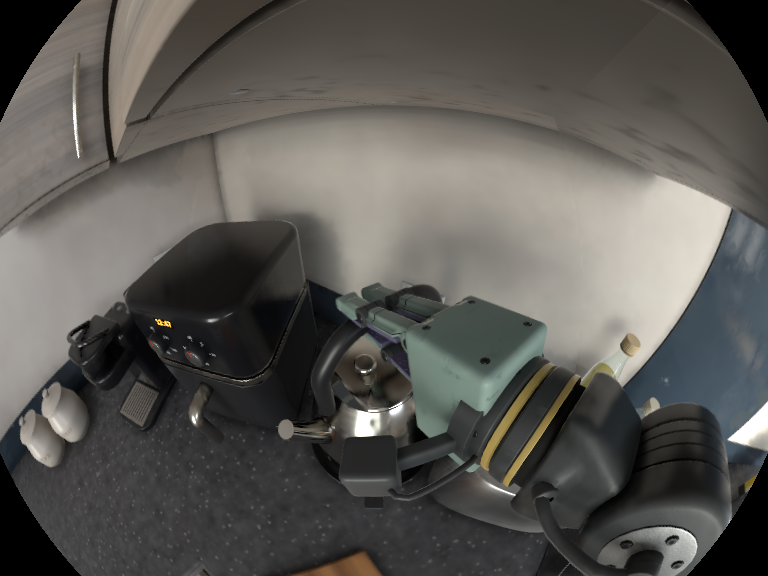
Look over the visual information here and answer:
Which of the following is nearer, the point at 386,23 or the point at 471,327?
the point at 386,23

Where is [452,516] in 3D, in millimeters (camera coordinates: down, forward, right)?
(370, 278, 111)

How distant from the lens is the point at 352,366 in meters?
0.269

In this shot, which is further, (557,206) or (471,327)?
(557,206)

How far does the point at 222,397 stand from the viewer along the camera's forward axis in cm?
32.8

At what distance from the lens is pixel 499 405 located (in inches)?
3.40

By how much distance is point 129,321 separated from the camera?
1.011 feet

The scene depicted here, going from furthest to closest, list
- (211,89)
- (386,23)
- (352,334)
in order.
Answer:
(352,334)
(211,89)
(386,23)

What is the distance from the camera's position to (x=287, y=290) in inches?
14.35

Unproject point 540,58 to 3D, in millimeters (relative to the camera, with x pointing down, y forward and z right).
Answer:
(-69, 42, 47)

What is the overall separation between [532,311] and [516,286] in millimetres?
52

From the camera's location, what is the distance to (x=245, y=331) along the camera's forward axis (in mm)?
254

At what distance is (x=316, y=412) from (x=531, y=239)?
0.360 m

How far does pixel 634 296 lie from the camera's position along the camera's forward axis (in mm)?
235

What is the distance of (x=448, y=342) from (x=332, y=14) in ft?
0.399

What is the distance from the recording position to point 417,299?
174mm

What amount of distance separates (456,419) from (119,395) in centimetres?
79.2

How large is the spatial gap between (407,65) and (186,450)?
624 mm

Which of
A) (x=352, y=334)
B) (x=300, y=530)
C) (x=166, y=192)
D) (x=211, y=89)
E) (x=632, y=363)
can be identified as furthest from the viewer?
(x=166, y=192)

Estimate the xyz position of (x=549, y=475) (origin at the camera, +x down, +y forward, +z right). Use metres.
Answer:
(0.068, 0.059, 0.060)

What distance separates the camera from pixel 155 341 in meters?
0.237

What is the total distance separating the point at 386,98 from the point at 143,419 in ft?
2.390

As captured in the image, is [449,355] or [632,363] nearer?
[449,355]
